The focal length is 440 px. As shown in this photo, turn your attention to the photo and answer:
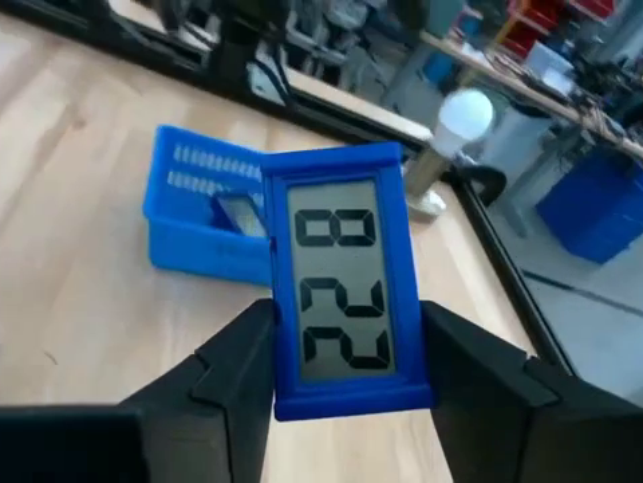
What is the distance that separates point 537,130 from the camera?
2931 mm

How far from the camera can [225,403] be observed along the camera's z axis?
0.059 meters

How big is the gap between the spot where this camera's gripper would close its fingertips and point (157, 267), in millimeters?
239

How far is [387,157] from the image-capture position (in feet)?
0.342

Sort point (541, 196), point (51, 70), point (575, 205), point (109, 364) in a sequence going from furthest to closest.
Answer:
point (541, 196) > point (575, 205) > point (51, 70) > point (109, 364)

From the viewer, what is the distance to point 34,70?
1.317 feet

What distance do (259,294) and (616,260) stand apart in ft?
12.104

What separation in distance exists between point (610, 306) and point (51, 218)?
308.3cm

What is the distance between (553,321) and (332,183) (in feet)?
8.107

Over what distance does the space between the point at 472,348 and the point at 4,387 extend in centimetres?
24.2

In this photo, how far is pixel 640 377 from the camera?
2251mm

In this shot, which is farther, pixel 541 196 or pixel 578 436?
pixel 541 196

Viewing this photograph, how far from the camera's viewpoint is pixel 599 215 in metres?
2.792

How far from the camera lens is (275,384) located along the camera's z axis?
0.308 feet

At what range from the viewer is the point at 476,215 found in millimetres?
612

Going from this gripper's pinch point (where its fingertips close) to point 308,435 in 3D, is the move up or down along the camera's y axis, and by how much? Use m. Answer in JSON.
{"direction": "down", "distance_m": 0.105}

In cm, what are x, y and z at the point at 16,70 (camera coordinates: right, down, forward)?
(-28.3, -15.9, 39.0)

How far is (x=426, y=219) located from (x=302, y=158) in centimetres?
45.9

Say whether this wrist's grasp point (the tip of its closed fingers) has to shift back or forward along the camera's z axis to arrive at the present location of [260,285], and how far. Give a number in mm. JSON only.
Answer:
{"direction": "forward", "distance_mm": 238}

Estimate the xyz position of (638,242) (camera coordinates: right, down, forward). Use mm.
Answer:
(2706, 6, 3814)

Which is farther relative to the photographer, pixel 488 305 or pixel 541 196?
pixel 541 196

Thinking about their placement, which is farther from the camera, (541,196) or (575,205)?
(541,196)

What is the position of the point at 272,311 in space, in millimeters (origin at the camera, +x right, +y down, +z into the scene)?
(-11, 16, 97)

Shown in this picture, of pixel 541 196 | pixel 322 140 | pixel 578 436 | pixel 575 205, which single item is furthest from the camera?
pixel 541 196

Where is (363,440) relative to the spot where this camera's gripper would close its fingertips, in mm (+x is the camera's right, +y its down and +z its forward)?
(22, 115, 185)

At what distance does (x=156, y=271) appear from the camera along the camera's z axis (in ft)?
1.017
